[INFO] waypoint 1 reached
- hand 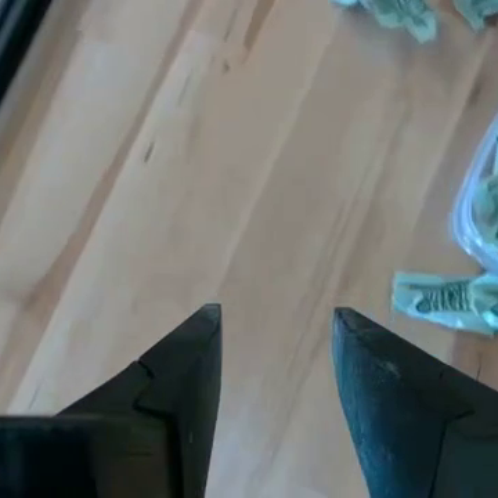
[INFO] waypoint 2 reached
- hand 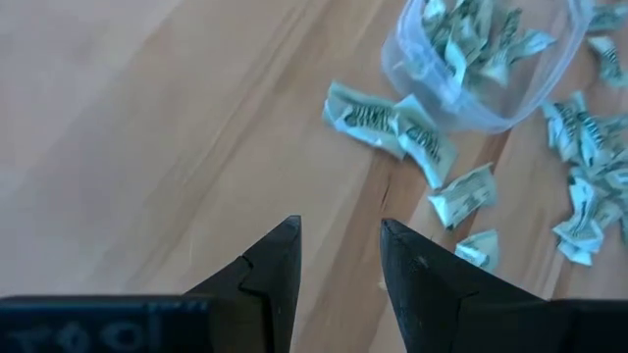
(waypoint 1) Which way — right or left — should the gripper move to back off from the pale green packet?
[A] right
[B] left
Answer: [B] left
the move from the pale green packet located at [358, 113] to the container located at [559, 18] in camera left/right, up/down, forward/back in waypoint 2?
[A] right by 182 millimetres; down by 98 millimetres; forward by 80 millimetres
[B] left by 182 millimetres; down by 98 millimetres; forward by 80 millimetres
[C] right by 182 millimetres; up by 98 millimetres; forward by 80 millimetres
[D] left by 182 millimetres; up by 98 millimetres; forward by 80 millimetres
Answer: [C] right by 182 millimetres; up by 98 millimetres; forward by 80 millimetres
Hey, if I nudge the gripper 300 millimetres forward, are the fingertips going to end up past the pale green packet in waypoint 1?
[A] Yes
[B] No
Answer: [A] Yes
